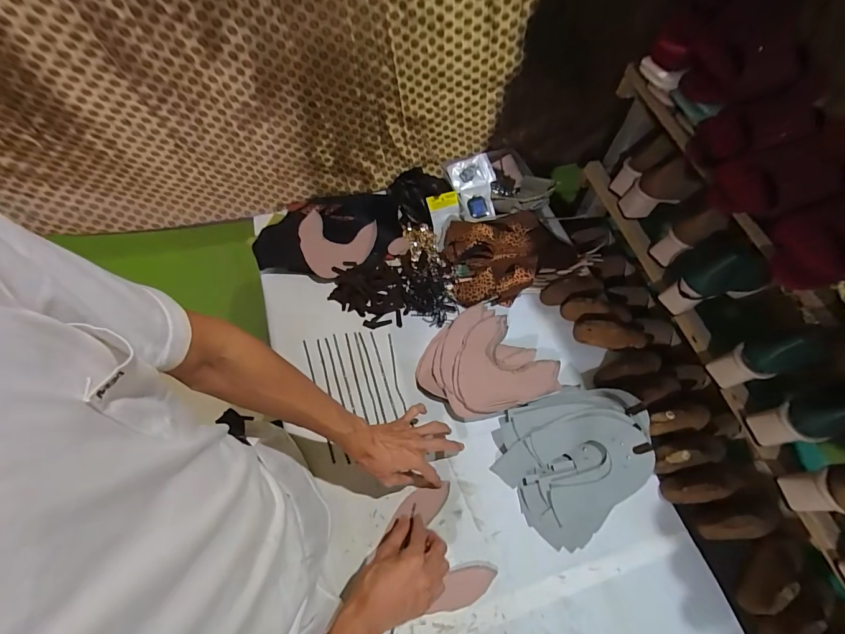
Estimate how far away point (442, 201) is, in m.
0.805
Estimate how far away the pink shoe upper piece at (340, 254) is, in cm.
80.2
